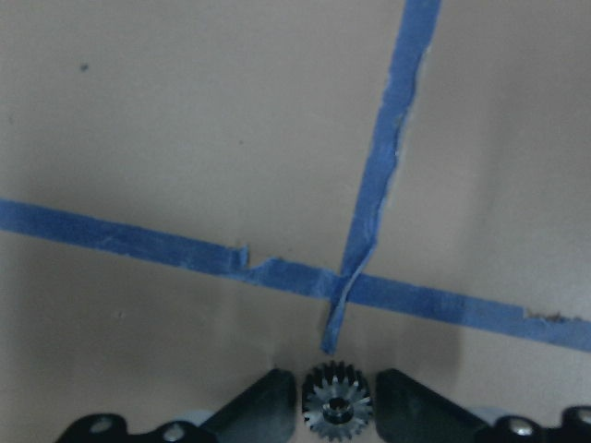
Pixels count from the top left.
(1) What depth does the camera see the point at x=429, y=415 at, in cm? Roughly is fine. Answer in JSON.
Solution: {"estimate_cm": 11}
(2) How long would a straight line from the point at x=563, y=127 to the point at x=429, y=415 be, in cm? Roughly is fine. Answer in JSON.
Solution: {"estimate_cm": 9}
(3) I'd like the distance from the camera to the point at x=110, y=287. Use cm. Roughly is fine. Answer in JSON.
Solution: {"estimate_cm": 14}
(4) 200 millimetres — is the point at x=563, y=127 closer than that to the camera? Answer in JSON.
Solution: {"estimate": true}
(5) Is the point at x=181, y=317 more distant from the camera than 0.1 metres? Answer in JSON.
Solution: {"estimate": true}
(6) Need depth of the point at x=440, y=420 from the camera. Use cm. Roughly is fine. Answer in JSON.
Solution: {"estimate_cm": 11}
